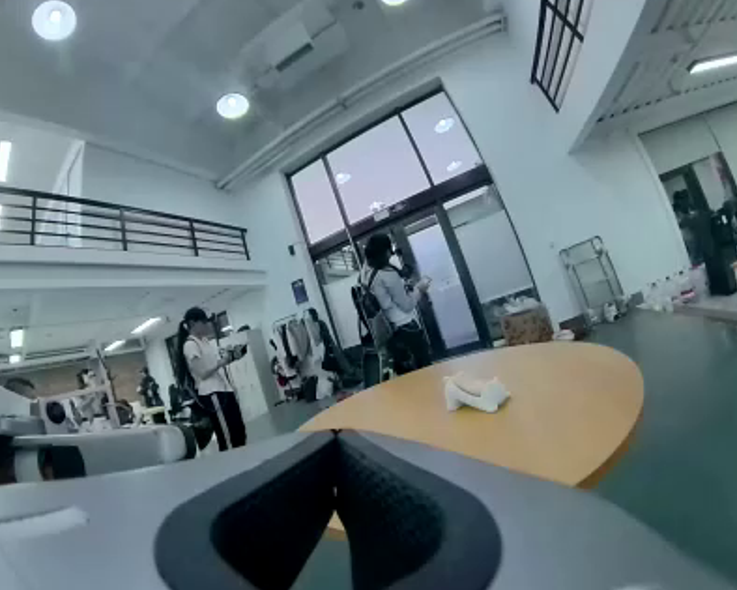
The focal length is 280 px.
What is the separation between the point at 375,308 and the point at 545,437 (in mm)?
1677

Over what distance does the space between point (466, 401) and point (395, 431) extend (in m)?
0.190

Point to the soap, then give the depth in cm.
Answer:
[477,396], 63.1 cm

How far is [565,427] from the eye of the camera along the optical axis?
1.358ft

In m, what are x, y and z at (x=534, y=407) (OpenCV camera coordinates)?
(0.358, 0.239, 0.542)

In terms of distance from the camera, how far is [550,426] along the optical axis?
1.454 feet

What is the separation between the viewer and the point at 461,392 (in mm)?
671

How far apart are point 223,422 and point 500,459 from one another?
7.694ft

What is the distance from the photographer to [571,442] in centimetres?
36.6

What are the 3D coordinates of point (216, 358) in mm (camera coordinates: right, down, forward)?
(-1274, 539, 2136)

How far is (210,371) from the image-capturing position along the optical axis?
205.8 centimetres

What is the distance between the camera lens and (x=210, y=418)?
6.820 feet

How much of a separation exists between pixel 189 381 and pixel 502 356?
7.435 ft

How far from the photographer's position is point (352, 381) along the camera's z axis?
4157mm

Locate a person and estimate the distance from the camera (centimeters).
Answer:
(390, 298), 202.4 centimeters

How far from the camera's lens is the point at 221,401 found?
2109 mm
